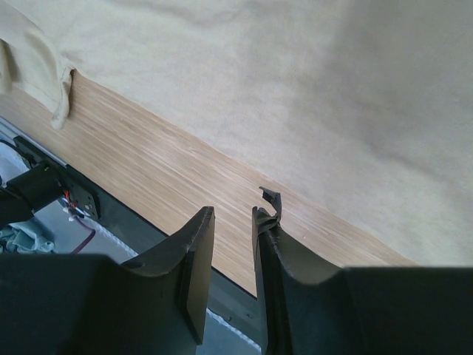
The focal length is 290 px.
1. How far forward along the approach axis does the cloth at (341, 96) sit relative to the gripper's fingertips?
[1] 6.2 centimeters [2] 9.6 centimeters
1
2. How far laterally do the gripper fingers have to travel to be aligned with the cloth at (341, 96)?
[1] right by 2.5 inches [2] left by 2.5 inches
1
